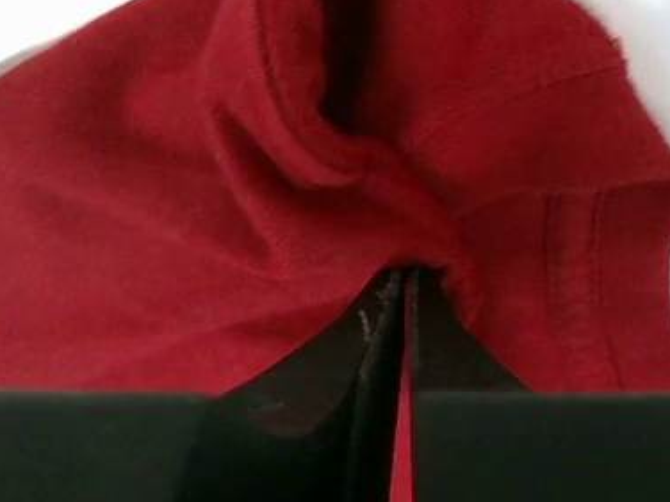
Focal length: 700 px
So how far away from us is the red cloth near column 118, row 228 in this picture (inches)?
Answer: About 6.1 inches
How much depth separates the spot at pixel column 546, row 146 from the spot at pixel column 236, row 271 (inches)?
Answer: About 1.2 inches
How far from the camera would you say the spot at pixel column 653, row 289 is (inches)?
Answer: About 5.3 inches
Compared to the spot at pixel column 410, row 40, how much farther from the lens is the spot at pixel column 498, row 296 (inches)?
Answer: About 0.9 inches
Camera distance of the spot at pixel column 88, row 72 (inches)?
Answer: About 5.6 inches
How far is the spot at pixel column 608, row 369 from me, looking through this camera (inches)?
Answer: About 5.7 inches
